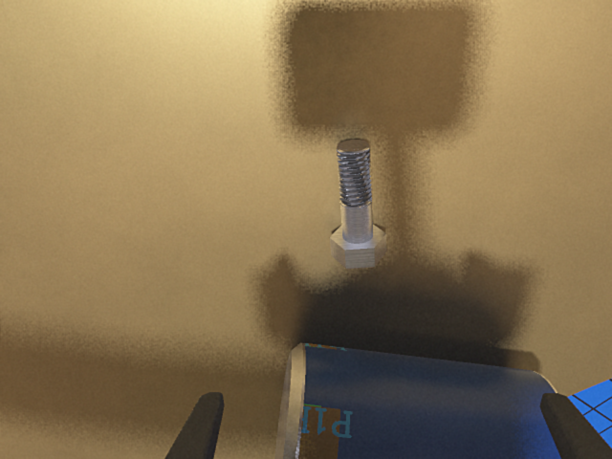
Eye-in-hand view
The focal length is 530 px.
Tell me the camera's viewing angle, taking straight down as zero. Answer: 31°
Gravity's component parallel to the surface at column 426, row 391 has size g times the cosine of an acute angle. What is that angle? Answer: 7°
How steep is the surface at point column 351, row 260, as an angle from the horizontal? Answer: 0°
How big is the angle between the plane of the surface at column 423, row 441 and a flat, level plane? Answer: 53°
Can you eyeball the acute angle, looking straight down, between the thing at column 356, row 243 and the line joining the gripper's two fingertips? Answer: 87°
